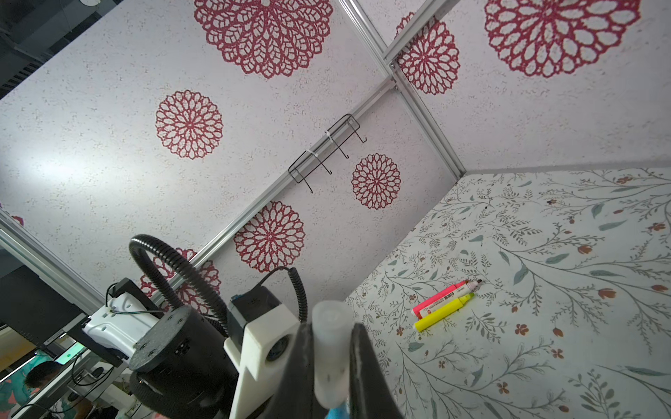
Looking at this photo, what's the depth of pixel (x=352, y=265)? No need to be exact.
It's roughly 77 cm from the lens.

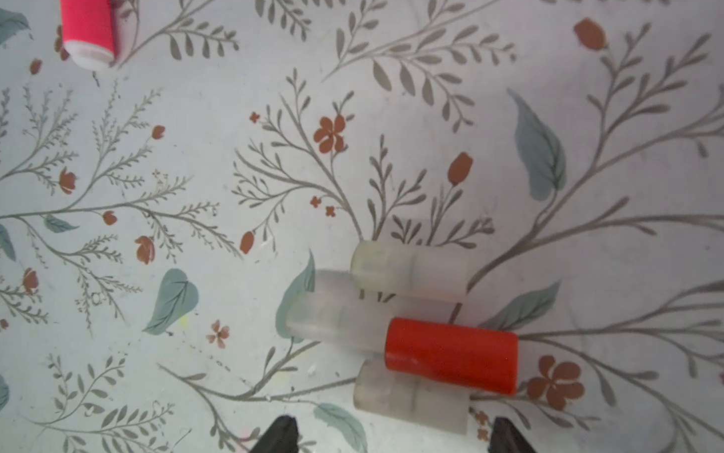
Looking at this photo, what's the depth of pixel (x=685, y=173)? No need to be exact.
It's roughly 8 cm from the lens.

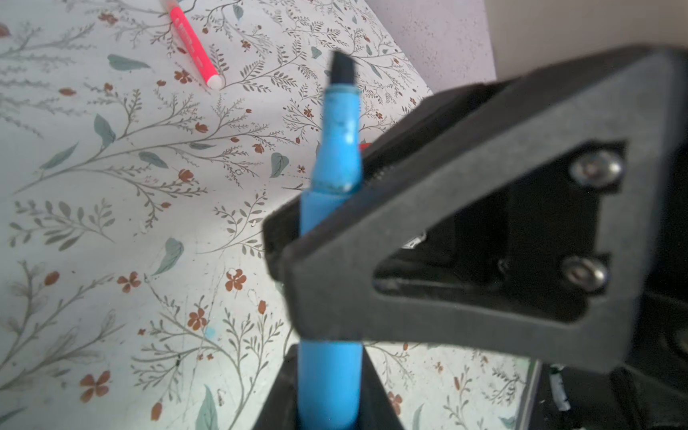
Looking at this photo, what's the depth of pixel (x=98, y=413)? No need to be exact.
It's roughly 14 cm from the lens.

